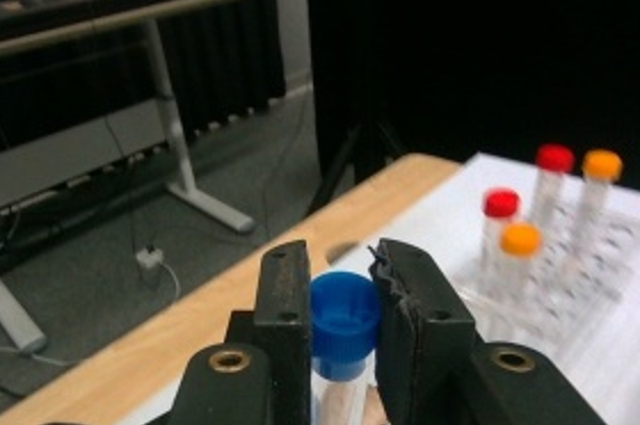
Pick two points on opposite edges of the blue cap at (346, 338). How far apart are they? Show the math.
Actual size ≈ 2.1 cm
Edge pixels: (346, 273), (346, 380)
Size in the image = 380 - 273 = 107 px
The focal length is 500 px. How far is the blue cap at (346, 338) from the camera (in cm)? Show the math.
Distance from the camera = focal length × actual size / size in the image = 500 × 2.1 / 107 = 9.8 cm
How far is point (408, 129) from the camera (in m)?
1.507
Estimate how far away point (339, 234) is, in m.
0.552
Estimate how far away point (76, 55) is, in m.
1.777
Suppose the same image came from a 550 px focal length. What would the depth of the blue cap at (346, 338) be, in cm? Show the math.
Distance from the camera = focal length × actual size / size in the image = 550 × 2.1 / 107 = 10.8 cm
